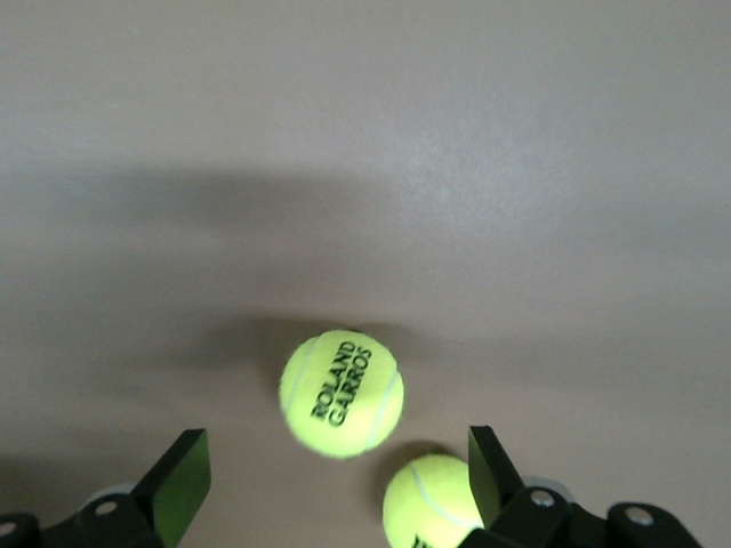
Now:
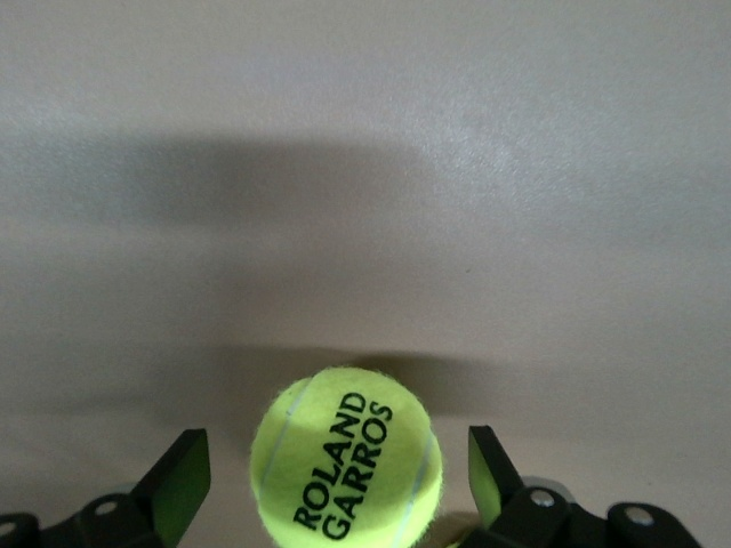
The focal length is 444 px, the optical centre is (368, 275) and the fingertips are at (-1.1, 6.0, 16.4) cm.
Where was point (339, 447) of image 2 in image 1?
[339, 370]
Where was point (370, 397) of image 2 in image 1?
[358, 344]
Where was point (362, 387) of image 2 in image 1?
[353, 339]
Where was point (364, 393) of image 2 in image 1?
[354, 342]
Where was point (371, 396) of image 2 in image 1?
[358, 344]
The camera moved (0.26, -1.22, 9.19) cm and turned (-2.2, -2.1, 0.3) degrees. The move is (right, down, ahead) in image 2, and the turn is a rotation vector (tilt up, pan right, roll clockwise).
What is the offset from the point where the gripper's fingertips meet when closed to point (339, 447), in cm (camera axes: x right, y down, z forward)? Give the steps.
In image 1: (339, 370)
Lens distortion: small
Corrected for the turn = (339, 370) rotated by (2.2, 2.1, -0.3) degrees = (356, 352)
Parallax in y = 352 - 447 = -95 px
Pixels from centre = 352 - 275 = 77 px
Depth = (focal length * move down - pixels from centre * move ahead) / parallax = (444 * (-1.22) - 77 * 9.19) / (-95) = (-541.68 - 707.63) / (-95) = -1249.31 / (-95) = 13.2 cm
Right of the camera = (x - centre x) * depth / focal length = (339 - 368) * 13.2 / 444 = -0.9 cm
Down from the camera = (y - centre y) * depth / focal length = (447 - 275) * 13.2 / 444 = 5.1 cm
From the fingertips = (right, down, depth) - fingertips = (-0.9, 5.1, 13.2) - (-1.1, 6.0, 16.4) = (0.2, -0.9, -3.2) cm
Between the fingers? maybe
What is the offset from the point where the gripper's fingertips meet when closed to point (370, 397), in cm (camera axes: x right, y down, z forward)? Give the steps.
In image 1: (358, 344)
Lens distortion: small
Corrected for the turn = (358, 344) rotated by (2.2, 2.1, -0.3) degrees = (375, 327)
Parallax in y = 327 - 397 = -70 px
Pixels from centre = 327 - 275 = 52 px
Depth = (focal length * move down - pixels from centre * move ahead) / parallax = (444 * (-1.22) - 52 * 9.19) / (-70) = (-541.68 - 477.88) / (-70) = -1019.56 / (-70) = 14.6 cm
Right of the camera = (x - centre x) * depth / focal length = (370 - 368) * 14.6 / 444 = 0.1 cm
Down from the camera = (y - centre y) * depth / focal length = (397 - 275) * 14.6 / 444 = 4.0 cm
From the fingertips = (right, down, depth) - fingertips = (0.1, 4.0, 14.6) - (-1.1, 6.0, 16.4) = (1.2, -2.0, -1.8) cm
Between the fingers? no
